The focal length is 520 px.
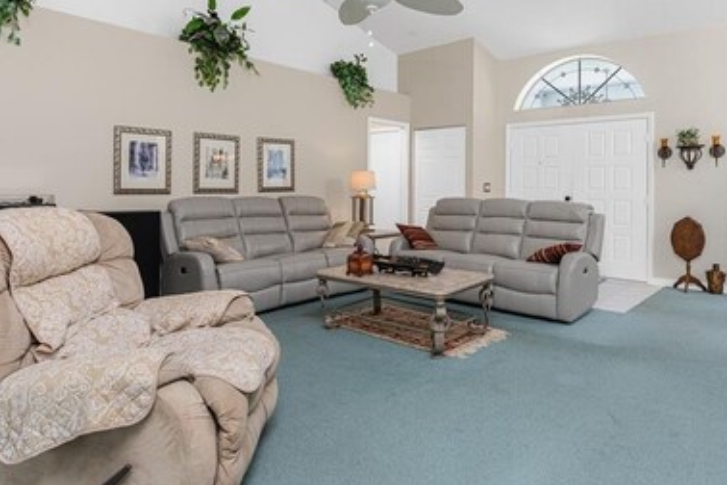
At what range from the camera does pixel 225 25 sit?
16.3ft

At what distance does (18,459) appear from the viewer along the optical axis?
1628 mm

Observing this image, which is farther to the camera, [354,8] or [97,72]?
[97,72]

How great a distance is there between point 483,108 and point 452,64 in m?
0.72

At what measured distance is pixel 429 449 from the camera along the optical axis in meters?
2.31

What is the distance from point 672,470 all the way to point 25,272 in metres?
2.59

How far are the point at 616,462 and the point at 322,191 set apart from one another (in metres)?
4.69

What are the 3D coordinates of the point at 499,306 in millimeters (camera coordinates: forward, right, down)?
(4493, 1179, 525)

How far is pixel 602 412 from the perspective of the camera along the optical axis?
8.55 feet

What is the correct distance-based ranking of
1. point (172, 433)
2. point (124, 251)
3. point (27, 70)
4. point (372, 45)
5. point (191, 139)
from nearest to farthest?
point (172, 433) → point (124, 251) → point (27, 70) → point (191, 139) → point (372, 45)

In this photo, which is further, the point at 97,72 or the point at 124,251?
the point at 97,72

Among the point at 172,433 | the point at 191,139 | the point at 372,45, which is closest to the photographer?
the point at 172,433

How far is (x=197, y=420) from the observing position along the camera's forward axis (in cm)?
177

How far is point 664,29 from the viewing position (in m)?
5.33

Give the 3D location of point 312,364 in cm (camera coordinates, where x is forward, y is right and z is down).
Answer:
(336, -30, 73)

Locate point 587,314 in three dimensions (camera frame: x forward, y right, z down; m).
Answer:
(4.46, 1.94, 0.60)

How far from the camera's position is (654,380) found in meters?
3.01

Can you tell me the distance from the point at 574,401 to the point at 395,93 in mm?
5274

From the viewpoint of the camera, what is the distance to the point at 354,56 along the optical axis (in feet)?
21.7

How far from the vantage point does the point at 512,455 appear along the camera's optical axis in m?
2.25

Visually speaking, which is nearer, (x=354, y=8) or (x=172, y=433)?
(x=172, y=433)

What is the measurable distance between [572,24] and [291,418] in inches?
205

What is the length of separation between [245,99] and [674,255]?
16.4ft
